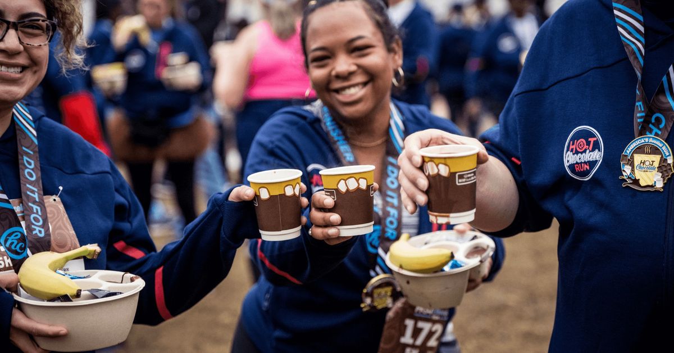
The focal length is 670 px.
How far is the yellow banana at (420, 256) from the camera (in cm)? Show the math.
Endpoints: (390, 246), (445, 266)
Physical span ≈ 18.5 cm
Apparent span = √((445 − 390)² + (266 − 246)²) = 59 px
Distance = focal length × physical span ÷ apparent span = 670 × 18.5 ÷ 59 = 210.1 cm
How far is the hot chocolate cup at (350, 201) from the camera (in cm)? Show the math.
Endpoints: (349, 165), (348, 237)
Physical span ≈ 22.1 cm
Apparent span = √((349 − 348)² + (237 − 165)²) = 72 px
Distance = focal length × physical span ÷ apparent span = 670 × 22.1 ÷ 72 = 205.7 cm
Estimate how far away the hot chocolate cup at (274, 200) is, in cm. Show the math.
Endpoints: (274, 169), (274, 241)
Physical span ≈ 22.0 cm
Apparent span = 241 − 169 = 72 px
Distance = focal length × physical span ÷ apparent span = 670 × 22.0 ÷ 72 = 204.7 cm
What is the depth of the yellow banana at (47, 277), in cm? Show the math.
Endpoints: (19, 269), (97, 256)
Physical span ≈ 21.6 cm
Apparent span = √((97 − 19)² + (269 − 256)²) = 79 px
Distance = focal length × physical span ÷ apparent span = 670 × 21.6 ÷ 79 = 183.2 cm
